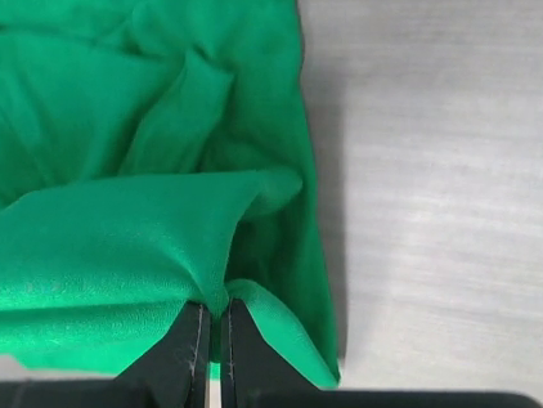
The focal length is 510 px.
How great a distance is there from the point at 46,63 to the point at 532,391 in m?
0.30

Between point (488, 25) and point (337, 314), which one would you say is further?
point (337, 314)

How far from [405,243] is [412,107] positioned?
0.217ft

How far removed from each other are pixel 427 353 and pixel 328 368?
0.05 metres

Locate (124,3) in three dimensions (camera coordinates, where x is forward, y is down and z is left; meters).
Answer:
(0.235, -0.093, 0.069)

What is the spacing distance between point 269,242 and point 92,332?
0.11 meters

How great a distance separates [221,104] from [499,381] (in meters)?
0.20

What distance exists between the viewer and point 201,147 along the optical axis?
247 mm

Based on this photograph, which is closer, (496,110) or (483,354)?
(496,110)

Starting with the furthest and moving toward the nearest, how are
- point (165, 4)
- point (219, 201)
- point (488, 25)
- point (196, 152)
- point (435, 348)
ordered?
point (435, 348) > point (196, 152) > point (165, 4) > point (488, 25) > point (219, 201)

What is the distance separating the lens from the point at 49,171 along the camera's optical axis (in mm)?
287

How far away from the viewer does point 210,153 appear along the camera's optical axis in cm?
25.0

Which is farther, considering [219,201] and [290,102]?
[290,102]

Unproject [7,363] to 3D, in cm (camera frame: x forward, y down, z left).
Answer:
(40.6, 13.7, 22.8)

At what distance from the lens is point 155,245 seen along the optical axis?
0.15m

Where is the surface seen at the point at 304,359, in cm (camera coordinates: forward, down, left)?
(24.1, 7.5, -1.6)

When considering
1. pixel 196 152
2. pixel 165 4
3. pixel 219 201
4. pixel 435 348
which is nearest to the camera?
pixel 219 201

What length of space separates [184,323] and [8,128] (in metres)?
0.23

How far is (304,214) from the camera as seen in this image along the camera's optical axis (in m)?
0.25

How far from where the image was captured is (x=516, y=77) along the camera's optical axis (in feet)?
0.68

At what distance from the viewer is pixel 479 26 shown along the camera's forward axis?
0.664ft

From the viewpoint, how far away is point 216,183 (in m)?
0.19

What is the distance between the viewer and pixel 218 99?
236 mm
